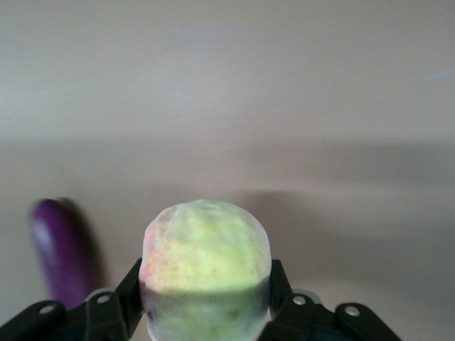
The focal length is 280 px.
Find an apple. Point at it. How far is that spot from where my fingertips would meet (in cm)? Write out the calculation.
Where the fingertips would meet: at (211, 271), depth ≈ 16.4 cm
Apple: at (204, 273), depth ≈ 11.4 cm
Forward = object depth - fingertip depth = 11.4 - 16.4 = -5.0 cm
Right of the fingertips ≈ 0.0 cm
Down from the fingertips ≈ -1.8 cm
Distance = √(forward² + right² + down²) = √((-5.0)² + 0.0² + (-1.8)²) = 5.3 cm
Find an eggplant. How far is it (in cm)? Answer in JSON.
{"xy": [65, 245], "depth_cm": 24.3}
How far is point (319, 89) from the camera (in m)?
0.200
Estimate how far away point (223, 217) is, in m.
0.133
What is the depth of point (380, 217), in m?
0.204
